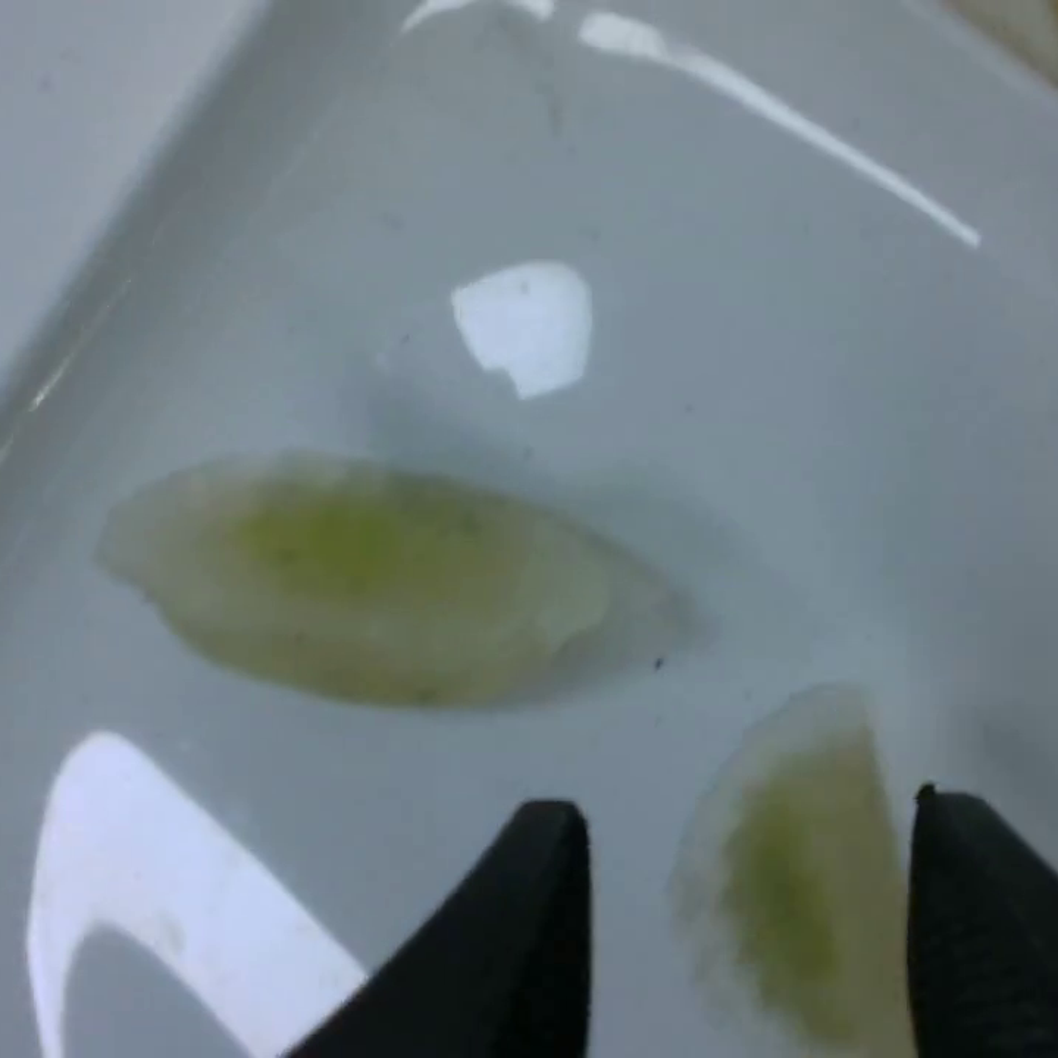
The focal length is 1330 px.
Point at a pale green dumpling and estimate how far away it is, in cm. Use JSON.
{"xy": [381, 585], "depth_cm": 20.2}
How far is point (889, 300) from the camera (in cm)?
19.0
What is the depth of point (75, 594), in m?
0.214
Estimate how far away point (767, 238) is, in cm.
19.3
